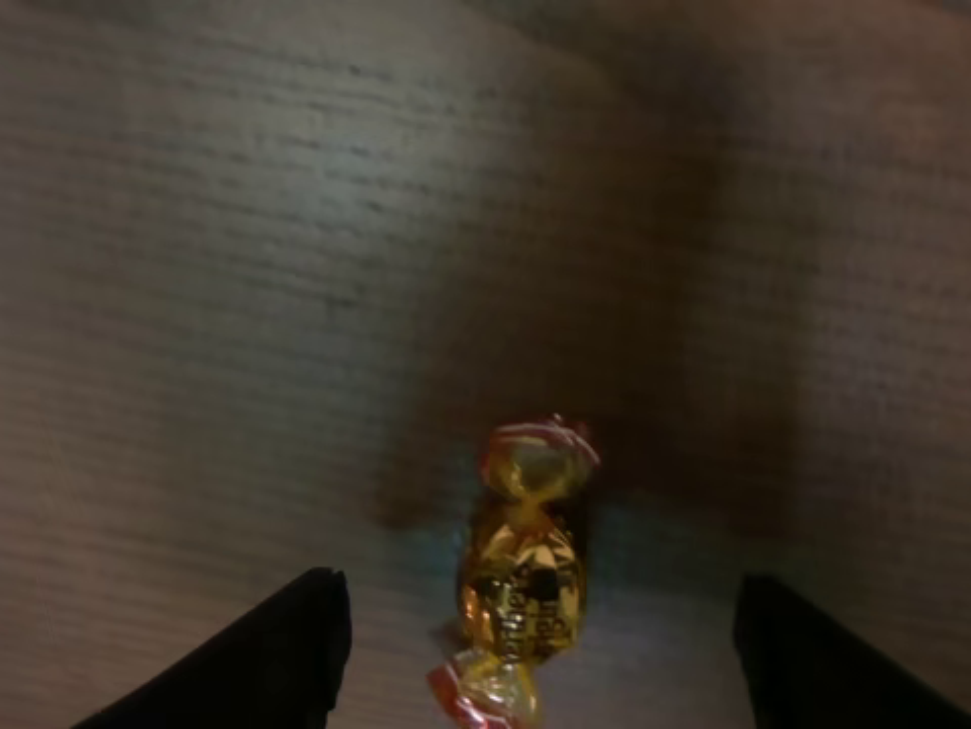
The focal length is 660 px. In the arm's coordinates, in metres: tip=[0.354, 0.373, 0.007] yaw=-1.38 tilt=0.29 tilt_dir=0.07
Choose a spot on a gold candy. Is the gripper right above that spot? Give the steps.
Gold candy: at (524, 578)
Going straight down, the gripper lands at: (557, 568)
Offset right in the picture ≈ -0.005 m
Offset up in the picture ≈ 0.001 m
Picture right, in the arm's axes = (cos(yaw), sin(yaw)) = (cos(-1.38), sin(-1.38)) = (0.190, -0.982)
Picture up, in the arm's axes = (-sin(yaw), cos(yaw)) = (0.982, 0.190)
Move = offset right * picture right + offset up * picture up = -0.005 * (0.190, -0.982) + 0.001 * (0.982, 0.190) = (0.000, 0.005) m
New position = tip + move = (0.354, 0.373) + (0.000, 0.005) = (0.354, 0.378) m
Length of the move = sqrt(0.000^2 + 0.005^2) = 0.005 m
Lined up (within 0.02 m)? 0.005 < 0.02, so yes
